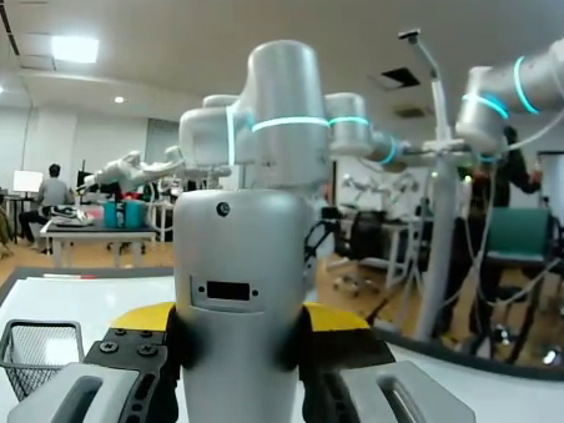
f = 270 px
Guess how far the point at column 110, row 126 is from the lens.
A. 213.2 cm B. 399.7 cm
B
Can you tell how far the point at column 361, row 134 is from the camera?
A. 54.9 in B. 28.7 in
B
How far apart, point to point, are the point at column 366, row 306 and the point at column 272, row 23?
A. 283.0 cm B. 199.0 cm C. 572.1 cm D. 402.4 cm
A
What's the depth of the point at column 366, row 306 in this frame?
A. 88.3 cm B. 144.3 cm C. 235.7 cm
C
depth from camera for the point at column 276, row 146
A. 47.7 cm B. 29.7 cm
B
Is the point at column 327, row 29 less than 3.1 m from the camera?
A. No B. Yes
B
